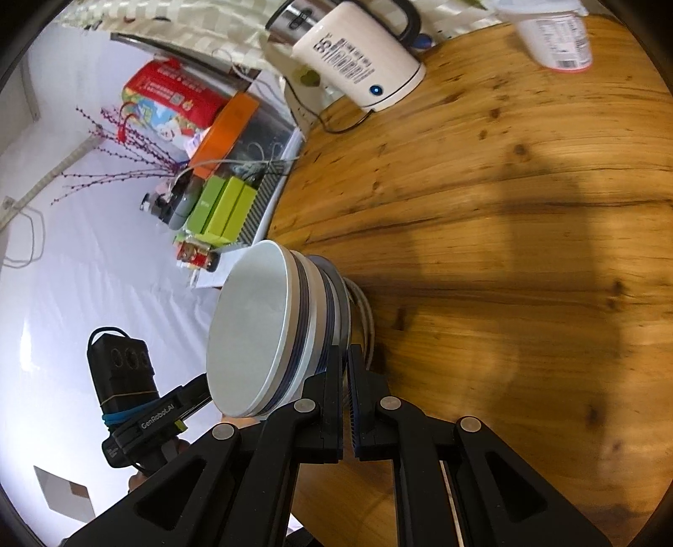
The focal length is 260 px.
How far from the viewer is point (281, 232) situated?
45.1cm

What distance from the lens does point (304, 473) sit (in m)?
0.23

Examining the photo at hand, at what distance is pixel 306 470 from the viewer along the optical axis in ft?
0.74

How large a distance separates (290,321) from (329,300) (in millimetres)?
27

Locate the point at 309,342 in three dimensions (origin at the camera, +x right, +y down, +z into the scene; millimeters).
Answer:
(-13, 27, 122)

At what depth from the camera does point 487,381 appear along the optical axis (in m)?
0.14

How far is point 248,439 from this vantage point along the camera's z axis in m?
0.07

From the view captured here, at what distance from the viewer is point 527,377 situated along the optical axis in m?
0.12

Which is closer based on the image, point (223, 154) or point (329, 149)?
point (329, 149)

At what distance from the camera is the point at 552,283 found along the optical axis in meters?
0.12

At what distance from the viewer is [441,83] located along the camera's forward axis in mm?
260

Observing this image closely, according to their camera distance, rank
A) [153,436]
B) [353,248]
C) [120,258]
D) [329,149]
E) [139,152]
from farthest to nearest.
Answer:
[120,258]
[139,152]
[329,149]
[353,248]
[153,436]

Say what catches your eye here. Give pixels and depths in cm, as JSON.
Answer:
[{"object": "striped bowl", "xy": [261, 337], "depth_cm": 17.5}]

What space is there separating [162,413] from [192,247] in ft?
2.29

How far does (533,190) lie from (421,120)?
18.7cm

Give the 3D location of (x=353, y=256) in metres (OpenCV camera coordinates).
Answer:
(0.018, -0.032, 0.282)

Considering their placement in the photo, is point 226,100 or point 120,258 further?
point 120,258

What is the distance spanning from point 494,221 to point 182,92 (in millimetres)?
751
